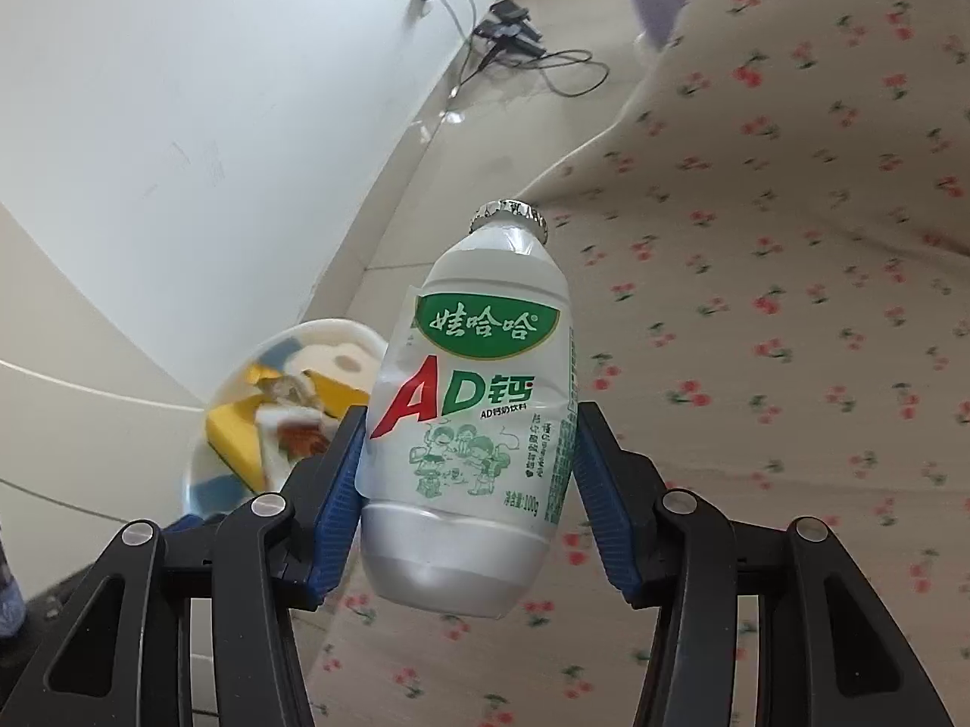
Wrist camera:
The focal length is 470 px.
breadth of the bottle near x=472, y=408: 5.0 cm
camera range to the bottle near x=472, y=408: 10.1 cm
